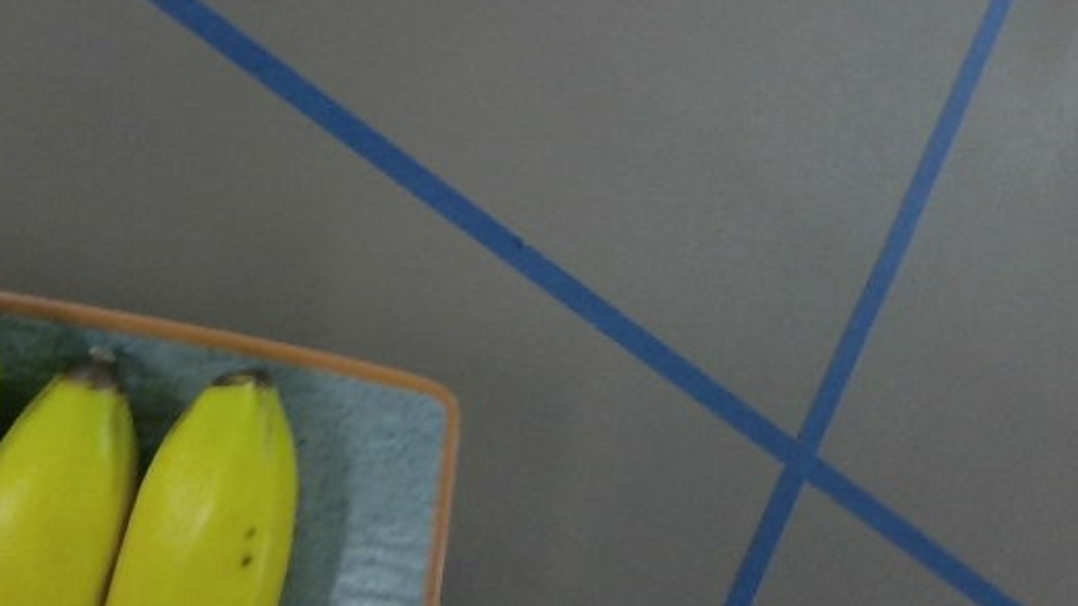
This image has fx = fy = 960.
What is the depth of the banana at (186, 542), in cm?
21.3
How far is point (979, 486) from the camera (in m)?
0.379
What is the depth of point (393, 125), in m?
0.325
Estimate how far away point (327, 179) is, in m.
0.314
